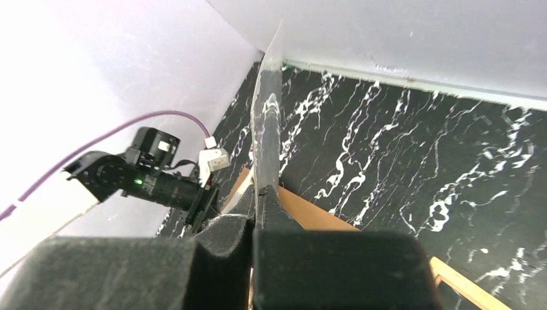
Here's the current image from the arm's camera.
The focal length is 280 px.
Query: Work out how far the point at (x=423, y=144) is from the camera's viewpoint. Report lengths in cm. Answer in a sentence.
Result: Looking through the camera, the point at (x=423, y=144) is about 42.4 centimetres away.
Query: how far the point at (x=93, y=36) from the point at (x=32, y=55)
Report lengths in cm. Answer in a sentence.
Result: A straight line from the point at (x=93, y=36) to the point at (x=32, y=55) would be 10.5 centimetres long.
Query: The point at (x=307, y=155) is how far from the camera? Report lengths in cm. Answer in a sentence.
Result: Measured from the camera, the point at (x=307, y=155) is 54.7 centimetres away.
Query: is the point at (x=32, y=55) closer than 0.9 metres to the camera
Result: Yes
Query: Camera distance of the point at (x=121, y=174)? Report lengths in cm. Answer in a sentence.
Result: In camera coordinates, the point at (x=121, y=174) has a depth of 43.2 centimetres.
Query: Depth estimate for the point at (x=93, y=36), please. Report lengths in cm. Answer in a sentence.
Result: The point at (x=93, y=36) lies at roughly 53.5 centimetres from the camera.
